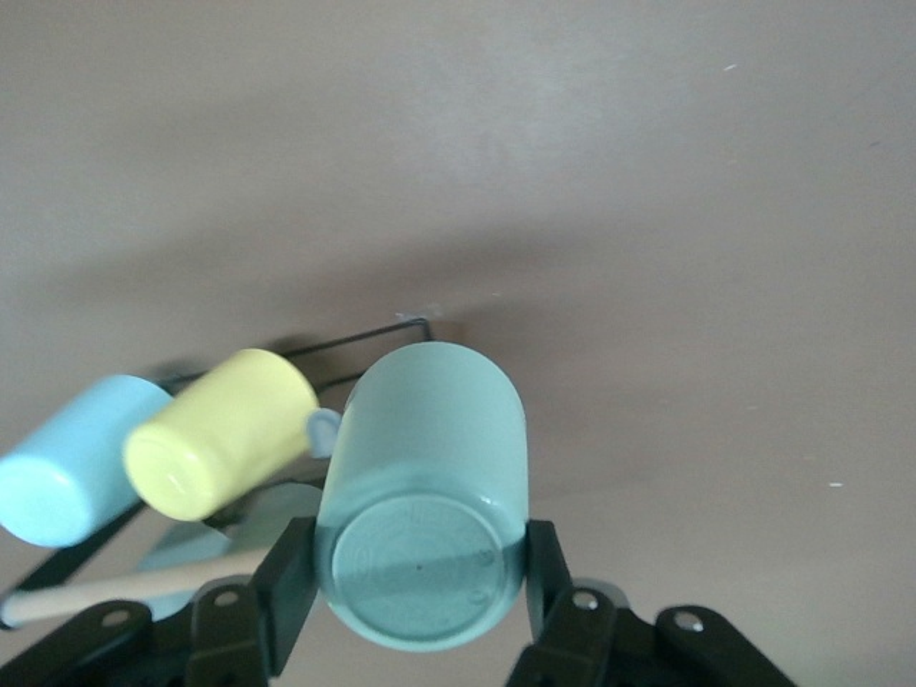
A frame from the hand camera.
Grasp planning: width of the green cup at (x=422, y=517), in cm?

Just about 5.4 cm.

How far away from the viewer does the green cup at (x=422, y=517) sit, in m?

0.136 m or so.

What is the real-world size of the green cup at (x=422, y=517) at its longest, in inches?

4.0 in or so.

